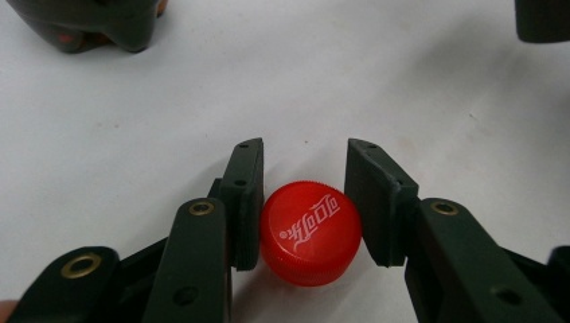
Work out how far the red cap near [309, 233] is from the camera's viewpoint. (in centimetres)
Depth: 8 centimetres.
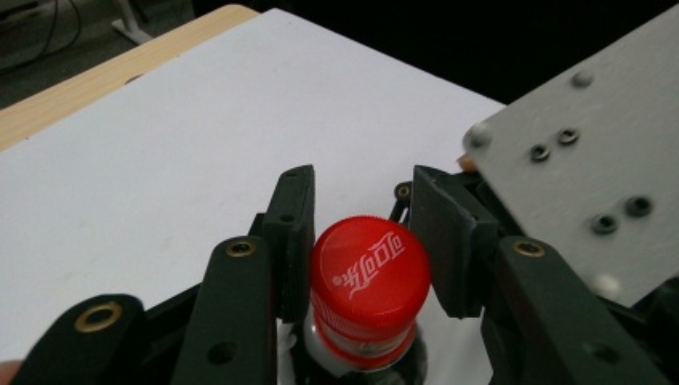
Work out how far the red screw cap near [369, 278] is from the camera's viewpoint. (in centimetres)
Depth: 9 centimetres.
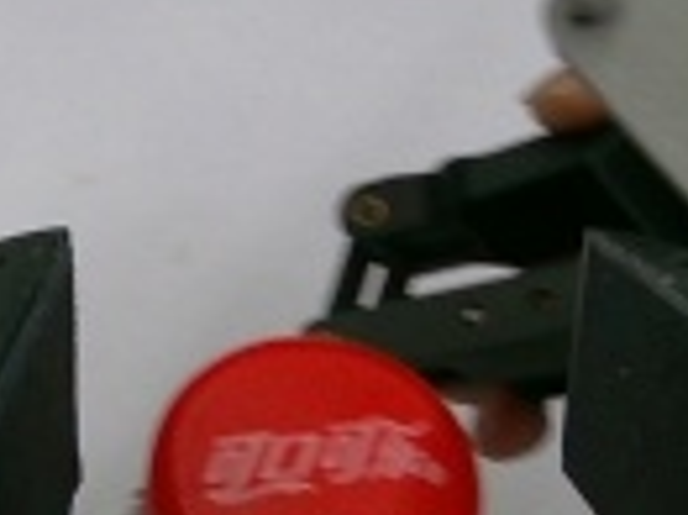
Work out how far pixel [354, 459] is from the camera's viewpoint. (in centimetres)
Depth: 11 centimetres.
